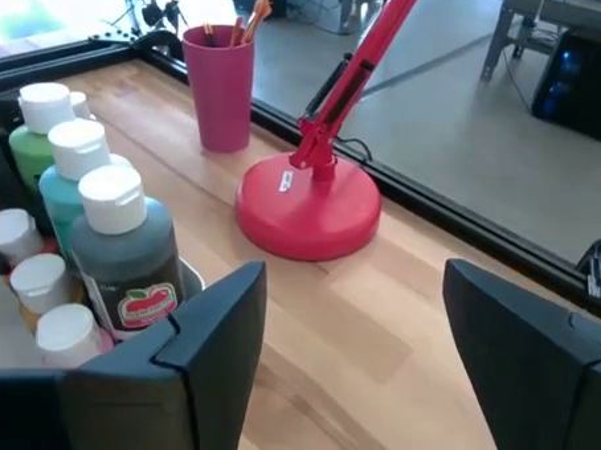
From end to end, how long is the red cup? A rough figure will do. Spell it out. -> five inches
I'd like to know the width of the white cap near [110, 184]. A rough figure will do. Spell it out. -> one inch
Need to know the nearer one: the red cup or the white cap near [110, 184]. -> the white cap
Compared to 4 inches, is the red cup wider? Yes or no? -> no
